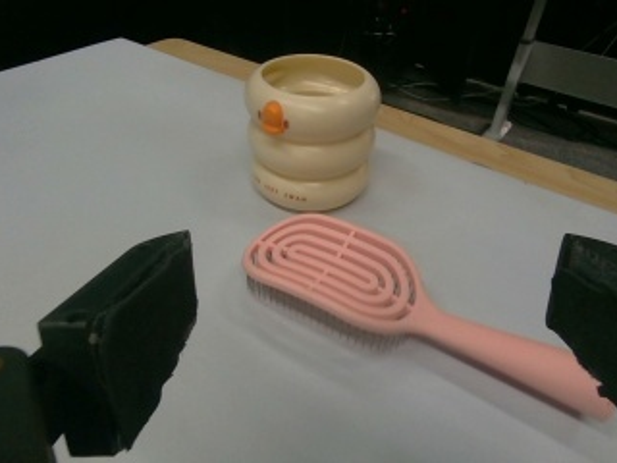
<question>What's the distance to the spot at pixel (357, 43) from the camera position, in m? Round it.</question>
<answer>1.62 m.</answer>
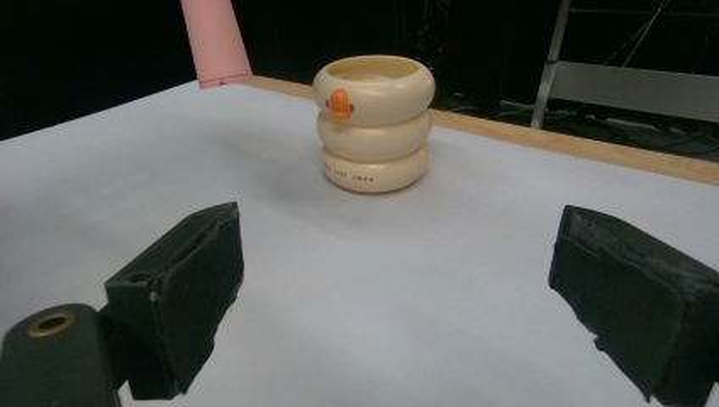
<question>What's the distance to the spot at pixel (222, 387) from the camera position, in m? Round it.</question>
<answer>0.19 m.</answer>
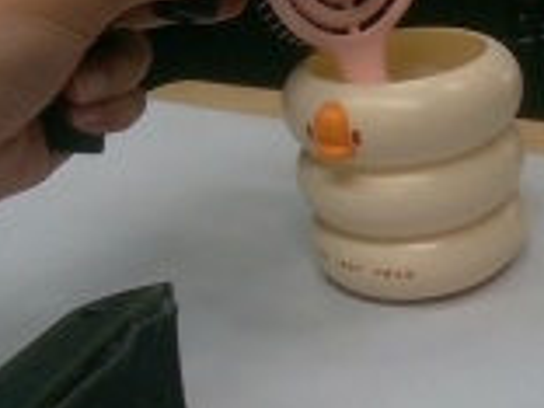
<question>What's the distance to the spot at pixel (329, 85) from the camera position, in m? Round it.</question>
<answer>0.31 m.</answer>
